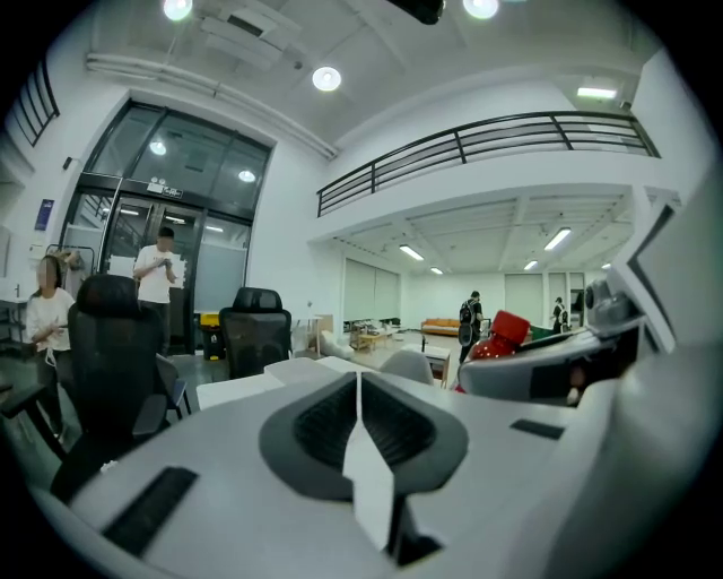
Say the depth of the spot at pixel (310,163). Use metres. Close to 3.399 m.
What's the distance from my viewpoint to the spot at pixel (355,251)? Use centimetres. The camera is 470.3 cm from the spot at pixel (355,251).
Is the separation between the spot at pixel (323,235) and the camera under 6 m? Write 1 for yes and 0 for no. 1
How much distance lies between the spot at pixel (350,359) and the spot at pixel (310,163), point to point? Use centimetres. It's about 454.4 cm.
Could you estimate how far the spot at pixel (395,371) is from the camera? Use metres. Roughly 0.988 m.
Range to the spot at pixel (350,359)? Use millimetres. It's roughly 3419 mm from the lens.
